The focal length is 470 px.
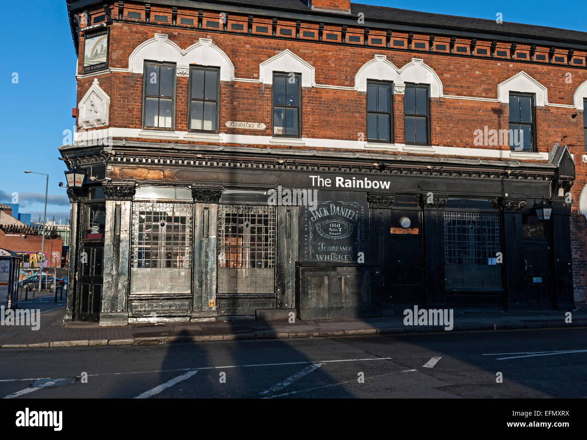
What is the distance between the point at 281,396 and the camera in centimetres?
625

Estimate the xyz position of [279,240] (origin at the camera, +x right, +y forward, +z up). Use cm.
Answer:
(-45, 1509, -66)

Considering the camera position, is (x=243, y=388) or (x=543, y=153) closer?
(x=243, y=388)

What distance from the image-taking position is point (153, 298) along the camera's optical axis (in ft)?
45.8

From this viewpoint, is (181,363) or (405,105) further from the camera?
(405,105)

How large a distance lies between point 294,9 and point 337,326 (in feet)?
34.2

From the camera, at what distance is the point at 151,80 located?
14.7 metres

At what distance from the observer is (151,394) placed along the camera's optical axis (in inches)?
250

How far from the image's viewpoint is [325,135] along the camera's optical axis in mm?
15768

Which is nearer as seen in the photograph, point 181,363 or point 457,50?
point 181,363

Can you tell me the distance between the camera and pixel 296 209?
15.3 metres

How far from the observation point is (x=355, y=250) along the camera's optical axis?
15732mm

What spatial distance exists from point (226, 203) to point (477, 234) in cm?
903

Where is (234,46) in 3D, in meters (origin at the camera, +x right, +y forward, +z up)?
(-1.93, 15.35, 5.72)

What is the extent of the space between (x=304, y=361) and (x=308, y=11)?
11.9 metres

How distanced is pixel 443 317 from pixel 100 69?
44.9 ft

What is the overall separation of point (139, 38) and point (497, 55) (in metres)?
12.8

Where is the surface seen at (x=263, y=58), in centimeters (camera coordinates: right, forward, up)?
(-99, 1554, 539)

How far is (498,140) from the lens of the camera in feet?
56.5

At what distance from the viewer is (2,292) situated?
15.5 meters

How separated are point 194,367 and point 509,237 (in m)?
13.0
